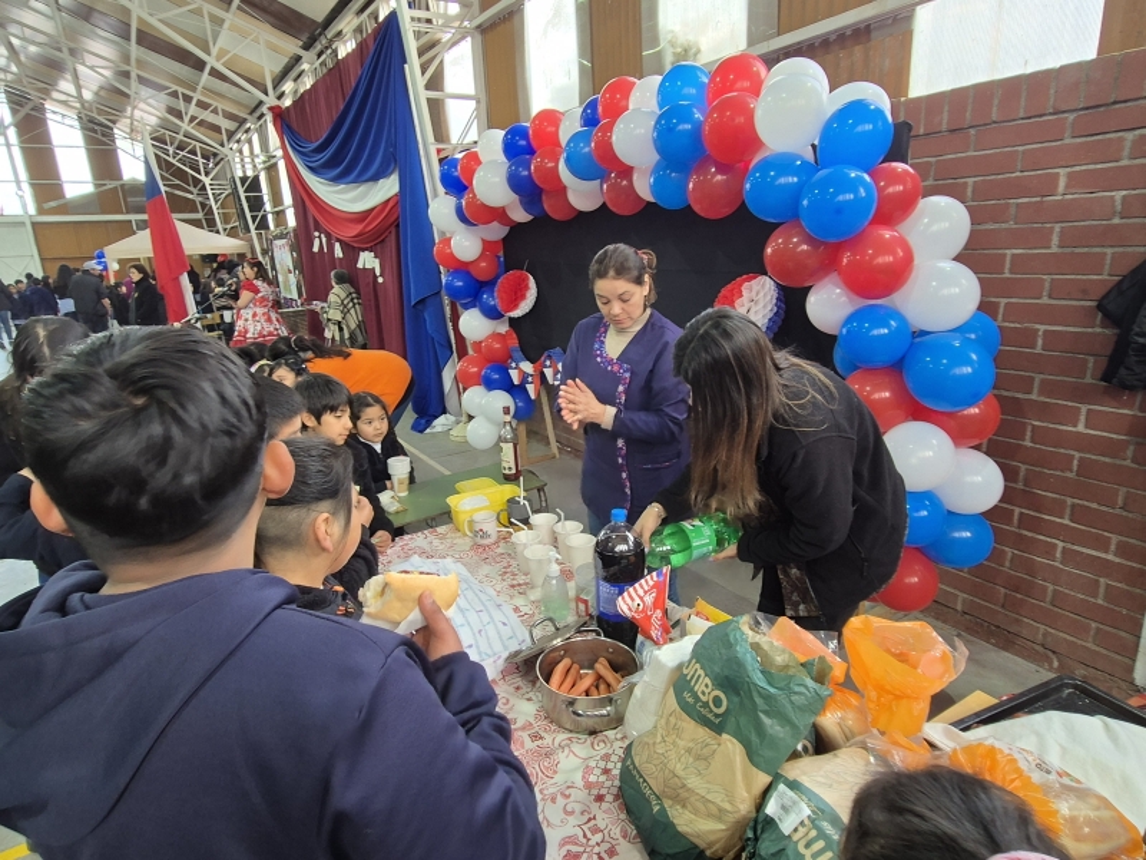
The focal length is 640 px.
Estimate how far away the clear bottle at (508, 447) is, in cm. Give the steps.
Edge pixels: (505, 405), (513, 481)
Physical span: about 30.5 cm
Span in the image = sqrt((513 - 505)^2 + (481 - 405)^2) = 76 px
Distance = focal length * physical span / span in the image = 640 * 30.5 / 76 = 256.8 cm
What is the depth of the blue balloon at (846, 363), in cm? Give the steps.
Edge pixels: (834, 343), (857, 370)
Physical span: about 13.0 cm
Span in the image = sqrt((857 - 834)^2 + (370 - 343)^2) = 35 px
Distance = focal length * physical span / span in the image = 640 * 13.0 / 35 = 237.7 cm
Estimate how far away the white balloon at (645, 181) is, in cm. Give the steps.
Edge pixels: (644, 166), (647, 202)
Physical span: about 16.6 cm
Span in the image = sqrt((647 - 644)^2 + (202 - 166)^2) = 36 px
Distance = focal length * physical span / span in the image = 640 * 16.6 / 36 = 295.1 cm
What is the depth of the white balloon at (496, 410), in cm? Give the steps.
Edge pixels: (498, 390), (498, 425)
Physical span: about 25.1 cm
Span in the image = 425 - 390 = 35 px
Distance = focal length * physical span / span in the image = 640 * 25.1 / 35 = 459.0 cm
